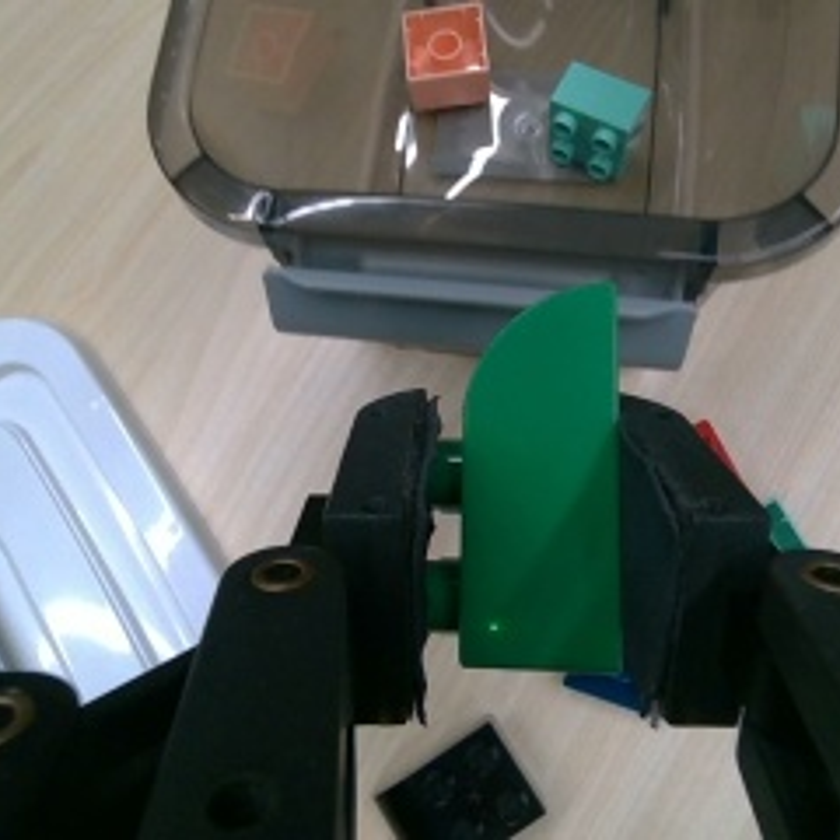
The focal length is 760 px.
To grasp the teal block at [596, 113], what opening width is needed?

0.032 m

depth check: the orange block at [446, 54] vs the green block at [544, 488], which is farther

the orange block

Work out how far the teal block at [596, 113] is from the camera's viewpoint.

0.270 m

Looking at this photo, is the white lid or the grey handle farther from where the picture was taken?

the white lid

